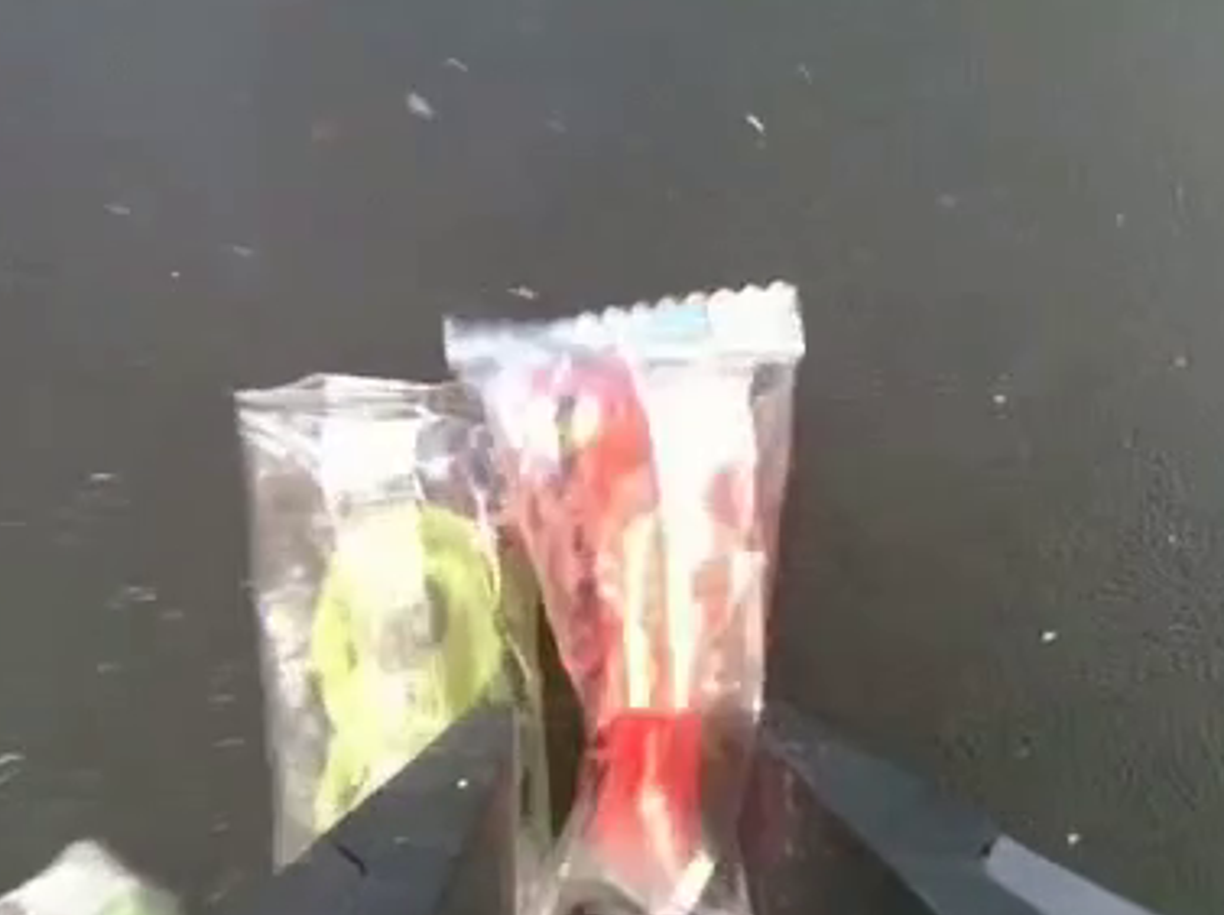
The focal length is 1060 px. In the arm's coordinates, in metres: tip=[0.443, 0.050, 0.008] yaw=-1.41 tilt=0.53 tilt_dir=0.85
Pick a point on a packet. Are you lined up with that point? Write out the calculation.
Packet: at (394, 585)
Going straight down, the gripper lands at: (642, 743)
Offset right in the picture ≈ -0.024 m
Offset up in the picture ≈ 0.016 m
Picture right, in the arm's axes = (cos(yaw), sin(yaw)) = (cos(-1.41), sin(-1.41)) = (0.160, -0.987)
Picture up, in the arm's axes = (-sin(yaw), cos(yaw)) = (0.987, 0.160)
Move = offset right * picture right + offset up * picture up = -0.024 * (0.160, -0.987) + 0.016 * (0.987, 0.160) = (0.012, 0.026) m
Target = tip + move = (0.443, 0.050) + (0.012, 0.026) = (0.455, 0.076) m
Length of the move = sqrt(0.012^2 + 0.026^2) = 0.029 m
Lined up (within 0.02 m)? 0.029 >= 0.02, so no
